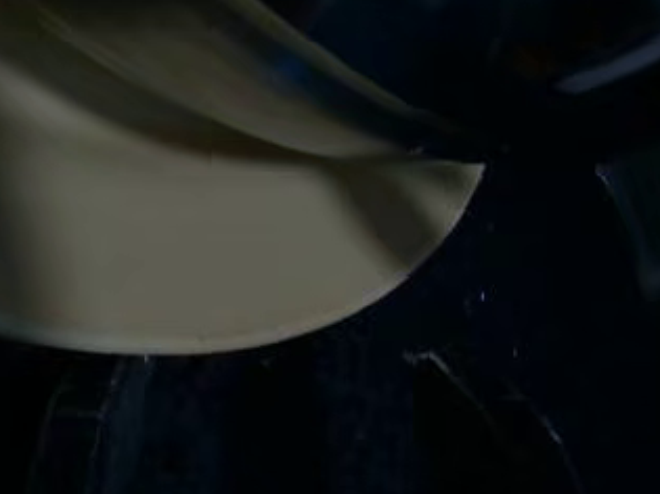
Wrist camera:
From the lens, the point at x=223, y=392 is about 14.7 centimeters away.
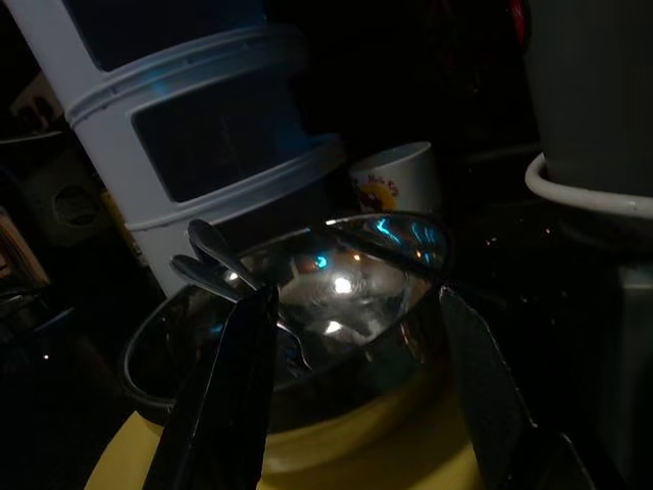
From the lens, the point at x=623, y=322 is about 22.4 centimeters away.
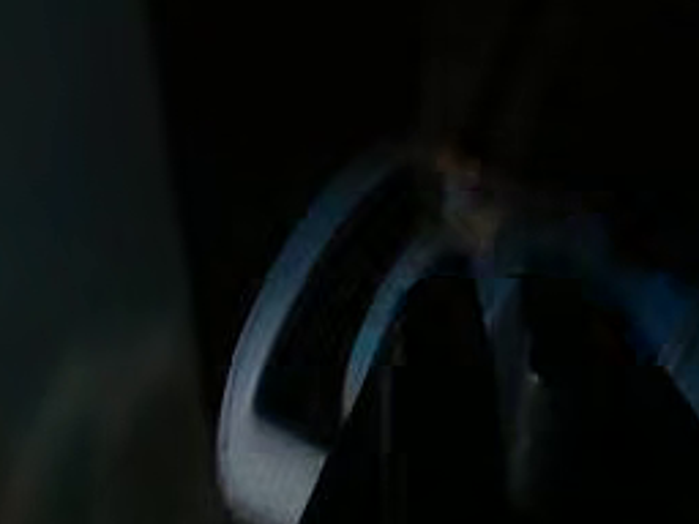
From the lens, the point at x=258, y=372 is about 58.6 centimeters away.
